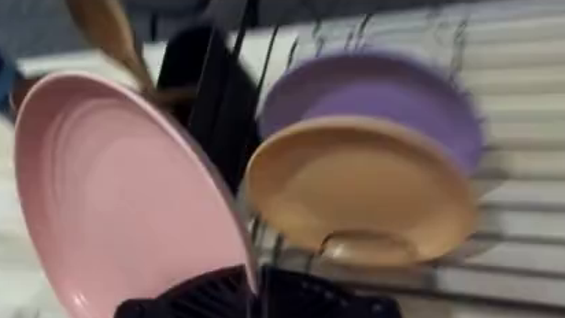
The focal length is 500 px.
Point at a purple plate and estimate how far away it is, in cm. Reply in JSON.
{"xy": [375, 85], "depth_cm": 36.7}
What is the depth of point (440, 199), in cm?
37.0
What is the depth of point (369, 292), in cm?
44.6
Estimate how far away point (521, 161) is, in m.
0.427
